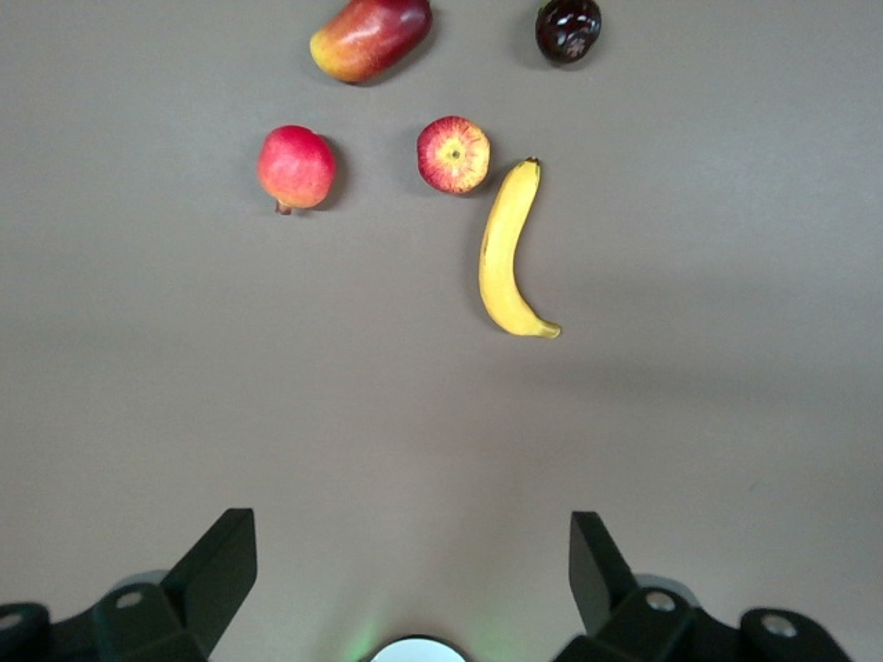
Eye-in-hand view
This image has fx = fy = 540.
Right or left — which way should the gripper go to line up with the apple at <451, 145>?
right

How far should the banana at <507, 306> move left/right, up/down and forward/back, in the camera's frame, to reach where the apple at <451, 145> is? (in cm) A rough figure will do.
left 6 cm; up 15 cm; back 7 cm

